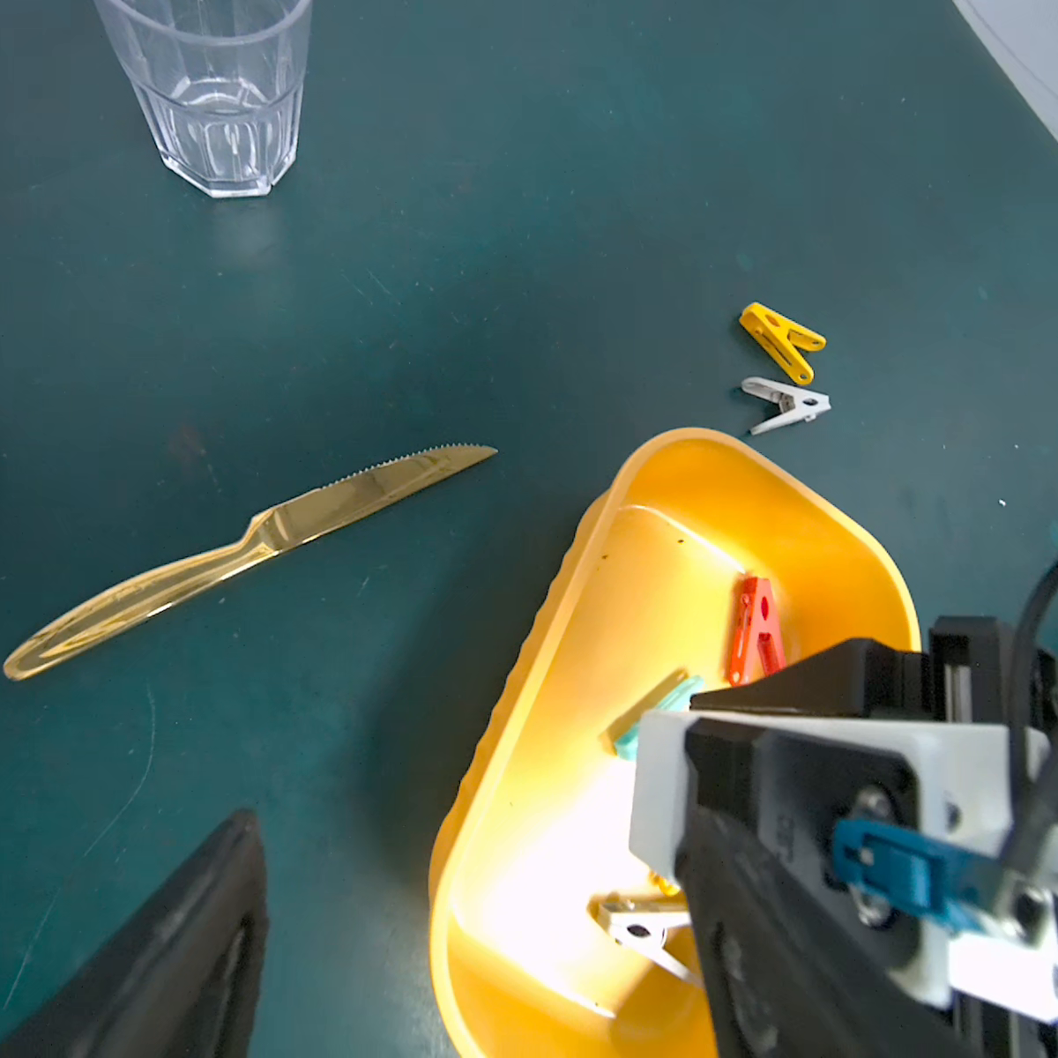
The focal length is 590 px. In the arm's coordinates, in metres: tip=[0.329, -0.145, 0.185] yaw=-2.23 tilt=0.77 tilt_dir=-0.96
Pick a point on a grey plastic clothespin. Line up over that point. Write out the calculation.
Grey plastic clothespin: at (796, 402)
Where the gripper would land: (377, 750)
Error right in the picture ≈ 0.235 m
Error up in the picture ≈ 0.175 m
Picture right, in the arm's axes = (cos(yaw), sin(yaw)) = (cos(-2.23), sin(-2.23)) = (-0.612, -0.790)
Picture up, in the arm's axes = (-sin(yaw), cos(yaw)) = (0.790, -0.612)
Move = error right × picture right + error up × picture up = 0.235 × (-0.612, -0.790) + 0.175 × (0.790, -0.612) = (-0.006, -0.293) m
Goal = tip + move = (0.329, -0.145) + (-0.006, -0.293) = (0.323, -0.438) m
Distance to move = √((-0.006)² + (-0.293)²) = 0.293 m
Lined up before moving (within 0.02 m)? 0.293 ≥ 0.02, so no
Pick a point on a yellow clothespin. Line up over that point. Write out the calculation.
Yellow clothespin: at (767, 324)
Where the gripper would land: (377, 750)
Error right in the picture ≈ 0.218 m
Error up in the picture ≈ 0.218 m
Picture right, in the arm's axes = (cos(yaw), sin(yaw)) = (cos(-2.23), sin(-2.23)) = (-0.612, -0.790)
Picture up, in the arm's axes = (-sin(yaw), cos(yaw)) = (0.790, -0.612)
Move = error right × picture right + error up × picture up = 0.218 × (-0.612, -0.790) + 0.218 × (0.790, -0.612) = (0.039, -0.306) m
Goal = tip + move = (0.329, -0.145) + (0.039, -0.306) = (0.368, -0.451) m
Distance to move = √(0.039² + (-0.306)²) = 0.308 m
Lined up before moving (within 0.02 m)? 0.308 ≥ 0.02, so no
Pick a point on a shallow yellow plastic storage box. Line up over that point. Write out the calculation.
Shallow yellow plastic storage box: at (702, 516)
Where the gripper would land: (377, 750)
Error right in the picture ≈ 0.160 m
Error up in the picture ≈ 0.104 m
Picture right, in the arm's axes = (cos(yaw), sin(yaw)) = (cos(-2.23), sin(-2.23)) = (-0.612, -0.790)
Picture up, in the arm's axes = (-sin(yaw), cos(yaw)) = (0.790, -0.612)
Move = error right × picture right + error up × picture up = 0.160 × (-0.612, -0.790) + 0.104 × (0.790, -0.612) = (-0.016, -0.190) m
Goal = tip + move = (0.329, -0.145) + (-0.016, -0.190) = (0.313, -0.335) m
Distance to move = √((-0.016)² + (-0.190)²) = 0.191 m
Lined up before moving (within 0.02 m)? 0.191 ≥ 0.02, so no
